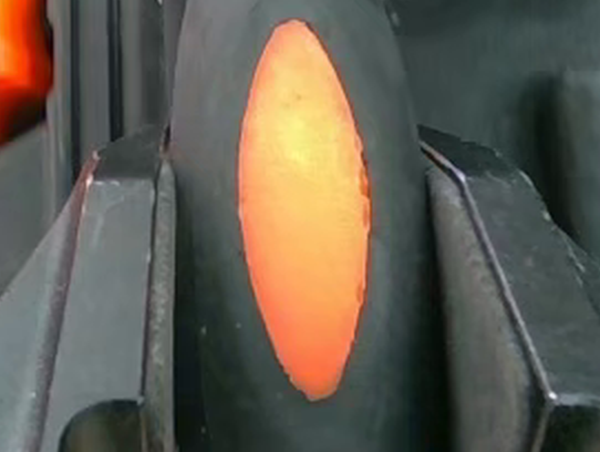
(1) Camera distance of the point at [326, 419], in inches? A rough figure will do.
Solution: Its depth is about 3 in.
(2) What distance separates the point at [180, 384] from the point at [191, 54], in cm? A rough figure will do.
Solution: Best guess: 3 cm.
